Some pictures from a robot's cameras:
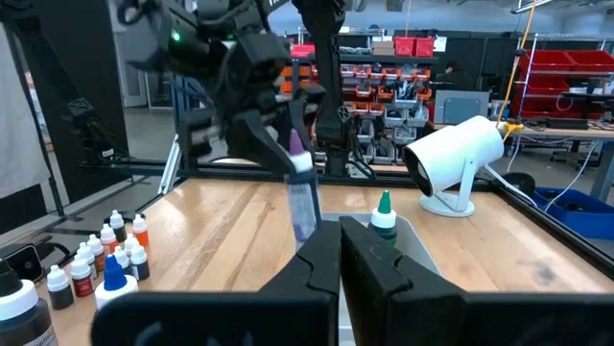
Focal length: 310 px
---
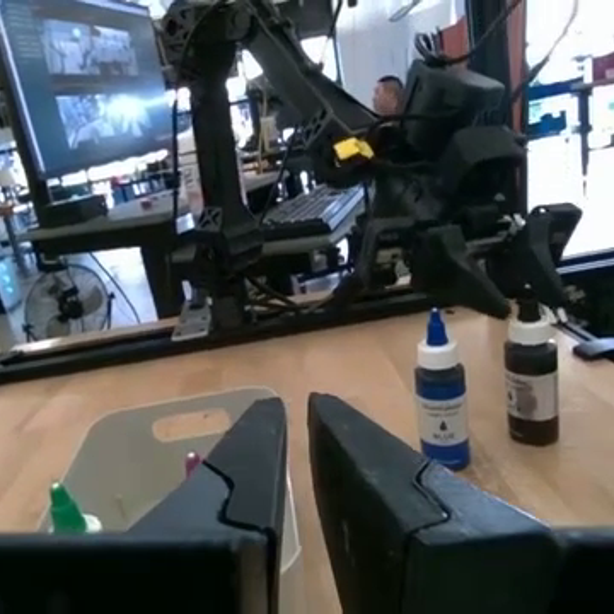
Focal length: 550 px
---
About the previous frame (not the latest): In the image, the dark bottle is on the left.
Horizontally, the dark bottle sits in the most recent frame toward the right.
